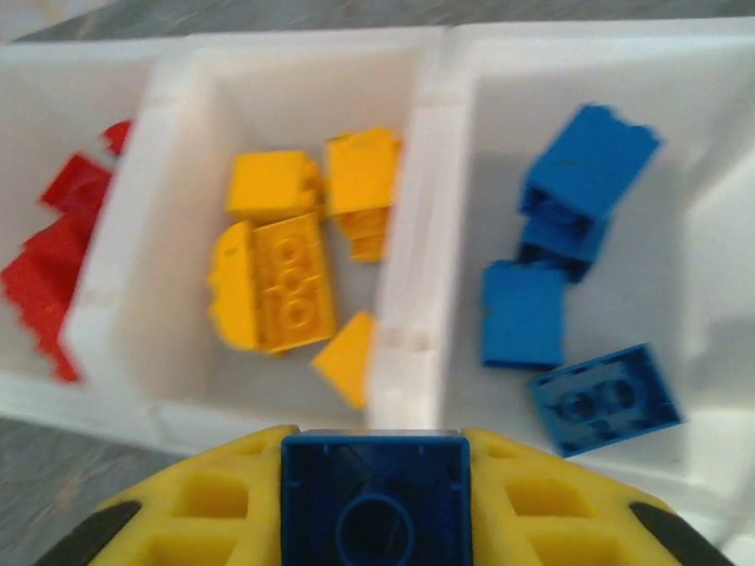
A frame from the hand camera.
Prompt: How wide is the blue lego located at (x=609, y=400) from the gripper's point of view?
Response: 3.1 centimeters

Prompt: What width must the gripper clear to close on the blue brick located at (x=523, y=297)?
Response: 3.0 centimeters

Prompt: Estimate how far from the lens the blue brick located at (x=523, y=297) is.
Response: 18.5 centimeters

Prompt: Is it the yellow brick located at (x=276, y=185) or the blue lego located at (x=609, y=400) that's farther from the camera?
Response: the yellow brick

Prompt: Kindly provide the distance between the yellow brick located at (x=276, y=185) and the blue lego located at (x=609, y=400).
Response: 17.4 centimeters

